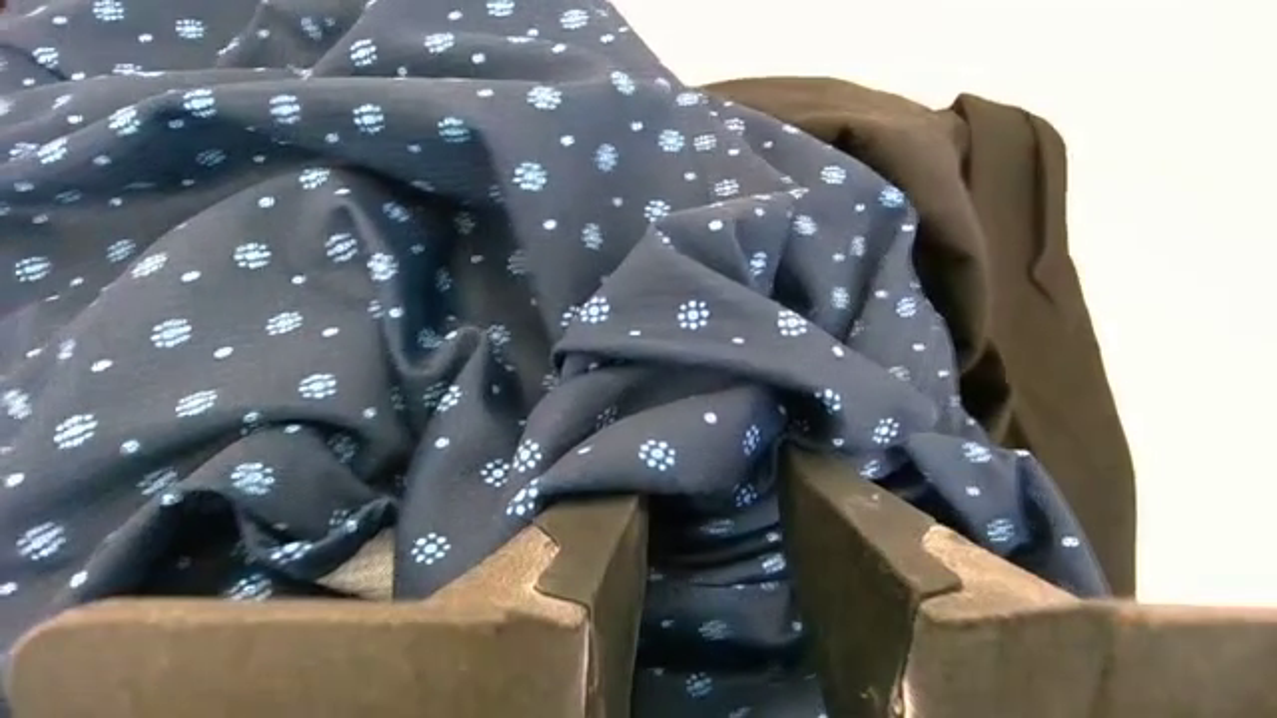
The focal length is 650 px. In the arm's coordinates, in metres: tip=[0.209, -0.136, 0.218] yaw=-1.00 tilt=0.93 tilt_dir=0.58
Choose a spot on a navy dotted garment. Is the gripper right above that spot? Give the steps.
Navy dotted garment: pixel (709, 479)
Where the gripper would land: (706, 472)
Offset right in the picture ≈ -0.002 m
Offset up in the picture ≈ -0.008 m
Picture right, in the arm's axes = (cos(yaw), sin(yaw)) = (cos(-1.00), sin(-1.00)) = (0.540, -0.841)
Picture up, in the arm's axes = (-sin(yaw), cos(yaw)) = (0.841, 0.540)
Move = offset right · picture right + offset up · picture up = -0.002 · (0.540, -0.841) + (-0.008) · (0.841, 0.540) = (-0.008, -0.003) m
Target = tip + move = (0.209, -0.136) + (-0.008, -0.003) = (0.201, -0.139) m
Length of the move = √((-0.008)² + (-0.003)²) = 0.009 m
Lined up (within 0.02 m)? 0.009 < 0.02, so yes
